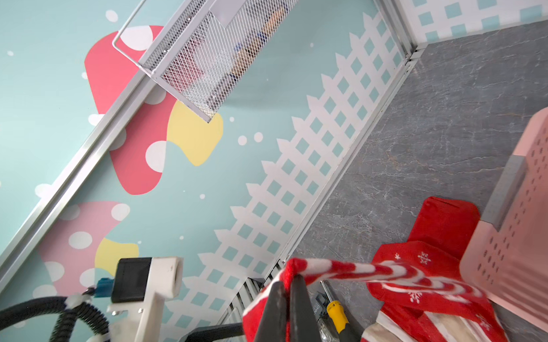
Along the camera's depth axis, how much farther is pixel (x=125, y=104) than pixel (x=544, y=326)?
By about 20.7 cm.
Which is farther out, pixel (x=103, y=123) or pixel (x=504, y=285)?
Pixel (x=103, y=123) lies farther out.
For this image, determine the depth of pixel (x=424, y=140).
It's 41.4 cm away.
